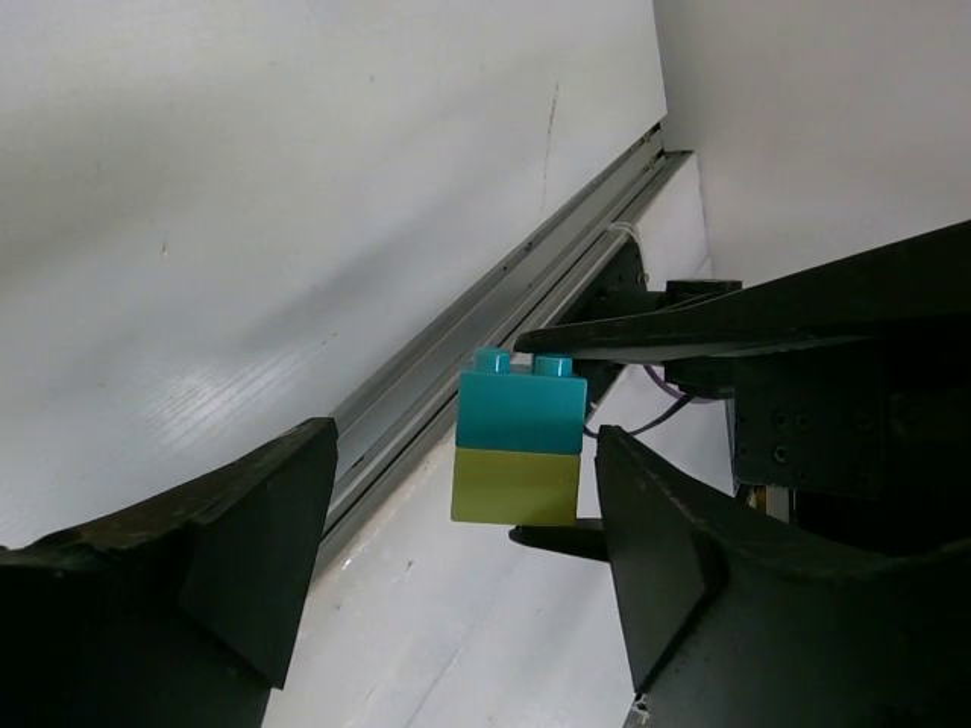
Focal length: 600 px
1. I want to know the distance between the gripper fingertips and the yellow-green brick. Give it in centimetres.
approx 1.7 cm
